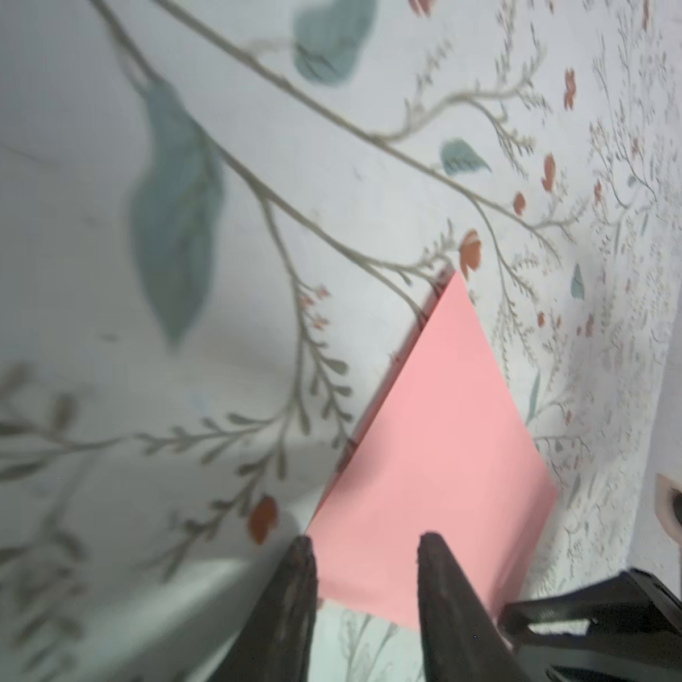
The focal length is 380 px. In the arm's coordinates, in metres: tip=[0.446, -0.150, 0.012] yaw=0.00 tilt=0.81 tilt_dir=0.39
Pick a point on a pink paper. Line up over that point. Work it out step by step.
Pink paper: pixel (446, 470)
Going straight down, the gripper lands at: (330, 529)
Error right in the image ≈ 0.057 m
Error up in the image ≈ -0.006 m (as if seen from straight overhead; perspective puts the point's pixel above the landing spot)
Image right, in the arm's axes = (cos(yaw), sin(yaw)) = (cos(0.00), sin(0.00)) = (1.000, 0.000)
Image up, in the arm's axes = (-sin(yaw), cos(yaw)) = (0.000, 1.000)
Move = error right * image right + error up * image up = 0.057 * (1.000, 0.000) + (-0.006) * (0.000, 1.000) = (0.057, -0.006) m
Target = tip + move = (0.446, -0.150) + (0.057, -0.006) = (0.503, -0.156) m
Length of the move = sqrt(0.057^2 + (-0.006)^2) = 0.057 m
Lined up already (within 0.02 m)? 0.057 >= 0.02, so no
